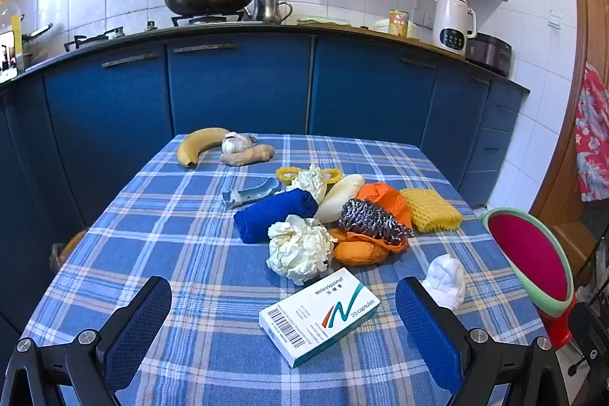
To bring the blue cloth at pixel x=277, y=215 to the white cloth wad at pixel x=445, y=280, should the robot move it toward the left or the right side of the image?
right
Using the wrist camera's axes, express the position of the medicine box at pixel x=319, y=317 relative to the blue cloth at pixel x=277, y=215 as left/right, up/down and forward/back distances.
right 1.4 in / down 3.0 in / back 2.8 in
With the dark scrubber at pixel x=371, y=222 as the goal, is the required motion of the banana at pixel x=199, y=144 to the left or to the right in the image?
right
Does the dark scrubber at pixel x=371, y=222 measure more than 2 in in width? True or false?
false
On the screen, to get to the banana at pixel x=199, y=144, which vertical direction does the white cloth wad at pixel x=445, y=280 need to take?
up
